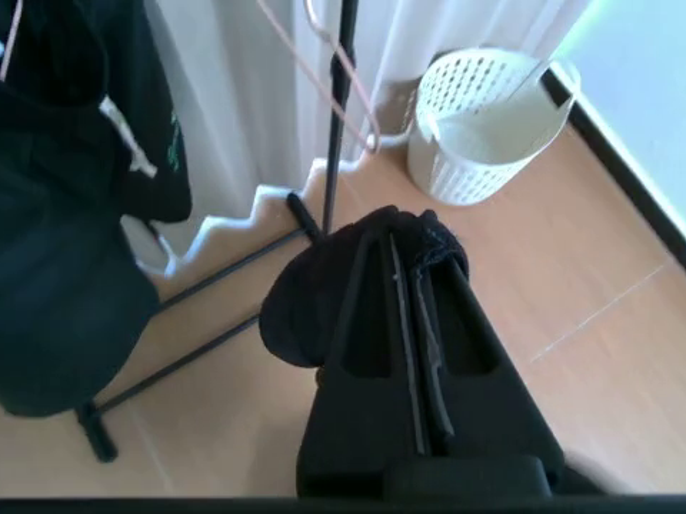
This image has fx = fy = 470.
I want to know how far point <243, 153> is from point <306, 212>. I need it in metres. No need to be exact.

0.32 metres.

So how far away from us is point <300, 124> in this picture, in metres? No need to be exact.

1.14 metres.

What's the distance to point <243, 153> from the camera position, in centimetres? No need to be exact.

119 centimetres.

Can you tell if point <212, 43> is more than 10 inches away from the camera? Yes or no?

Yes.

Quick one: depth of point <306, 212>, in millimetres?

1454 millimetres.

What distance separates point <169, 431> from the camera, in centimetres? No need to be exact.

125 centimetres.

